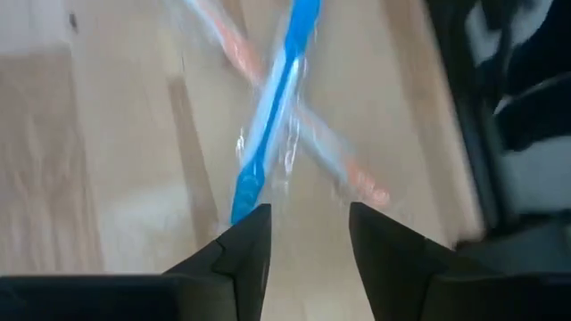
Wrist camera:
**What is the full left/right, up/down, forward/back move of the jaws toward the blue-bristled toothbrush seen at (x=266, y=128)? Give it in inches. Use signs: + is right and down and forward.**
[-0.7, -1.1, 0.8]

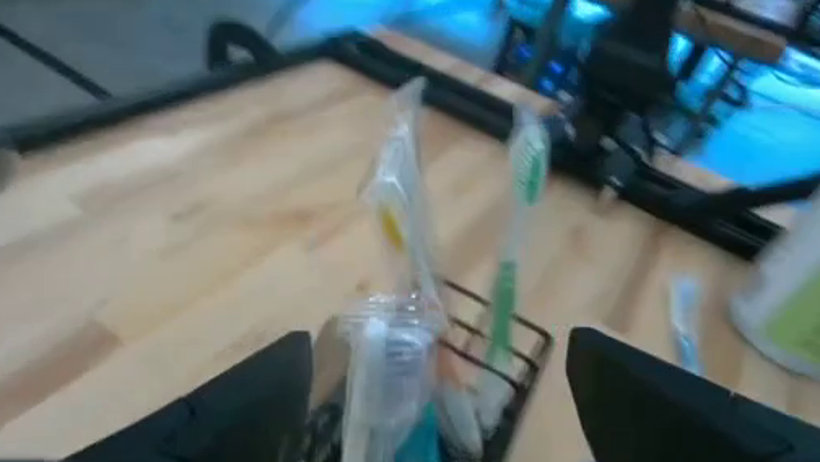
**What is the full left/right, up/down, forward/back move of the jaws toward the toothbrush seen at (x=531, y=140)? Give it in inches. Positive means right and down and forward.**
[1.6, -1.1, 4.4]

